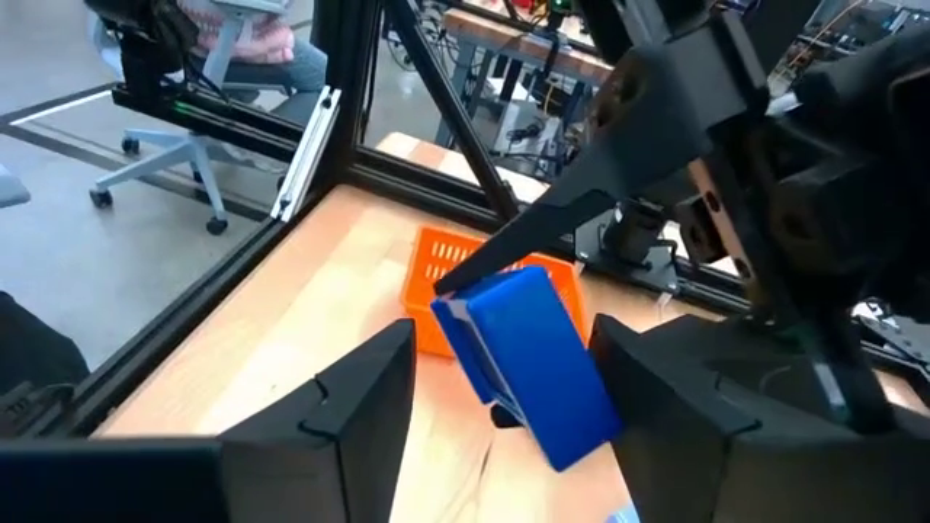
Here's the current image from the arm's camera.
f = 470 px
How should the TCP move vertically in its camera image, up or down, to point straight at the blue block at [504, 320]? up
How far to the left or right of where the gripper is pointing is the orange tray at [443, 247]? Give it in m. left 0.029 meters
If I wanted my jaws lined up with the blue block at [504, 320], how far would I slide sideways? Give it in m. left 0.003 meters
What is the distance between the camera and the orange tray at [443, 247]? Give it in m. 0.446 meters
Compute the depth of the blue block at [504, 320] in camera coordinates. Give it in m. 0.087 meters
